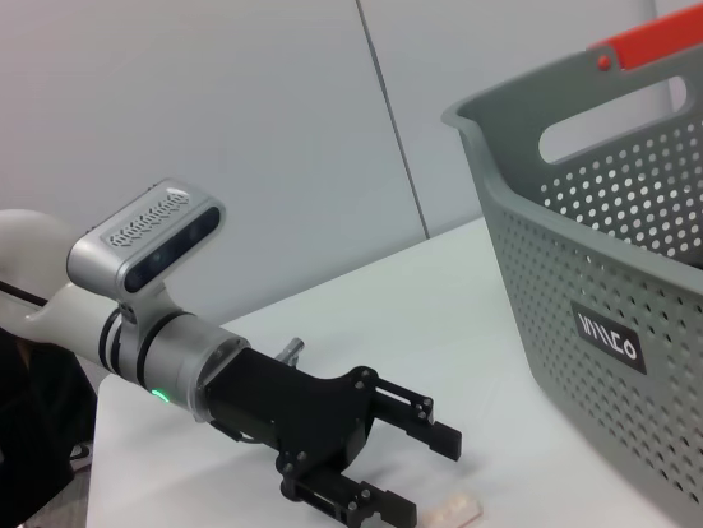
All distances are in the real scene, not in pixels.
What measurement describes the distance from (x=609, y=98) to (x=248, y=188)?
15.91 inches

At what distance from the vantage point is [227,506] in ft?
1.714

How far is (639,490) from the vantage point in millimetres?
405

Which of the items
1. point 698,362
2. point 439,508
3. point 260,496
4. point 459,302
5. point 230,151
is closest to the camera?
point 698,362

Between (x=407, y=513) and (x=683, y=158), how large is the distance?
1.032 feet

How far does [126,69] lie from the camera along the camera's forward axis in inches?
29.67

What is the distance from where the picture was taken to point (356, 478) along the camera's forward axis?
50.5cm

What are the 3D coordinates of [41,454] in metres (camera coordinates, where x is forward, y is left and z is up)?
(0.829, 0.332, -0.204)

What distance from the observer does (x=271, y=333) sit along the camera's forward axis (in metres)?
0.768

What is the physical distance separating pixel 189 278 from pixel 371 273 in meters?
0.195

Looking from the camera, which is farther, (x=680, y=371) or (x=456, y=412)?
(x=456, y=412)

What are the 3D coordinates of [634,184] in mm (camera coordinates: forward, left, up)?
(543, -197, 55)

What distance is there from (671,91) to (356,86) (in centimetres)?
36.6

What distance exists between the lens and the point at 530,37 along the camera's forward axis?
837mm

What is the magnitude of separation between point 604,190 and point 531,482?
0.213m

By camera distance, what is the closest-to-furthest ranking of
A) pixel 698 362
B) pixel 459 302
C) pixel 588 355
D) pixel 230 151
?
pixel 698 362
pixel 588 355
pixel 459 302
pixel 230 151

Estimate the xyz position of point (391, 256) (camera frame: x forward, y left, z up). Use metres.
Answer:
(0.852, -0.044, 0.008)

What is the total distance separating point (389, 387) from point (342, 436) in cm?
5.3

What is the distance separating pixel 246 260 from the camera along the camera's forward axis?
833 mm

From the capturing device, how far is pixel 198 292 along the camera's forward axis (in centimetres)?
83.1

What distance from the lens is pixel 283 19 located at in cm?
77.5

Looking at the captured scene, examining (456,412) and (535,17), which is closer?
(456,412)

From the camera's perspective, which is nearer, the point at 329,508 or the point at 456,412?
the point at 329,508
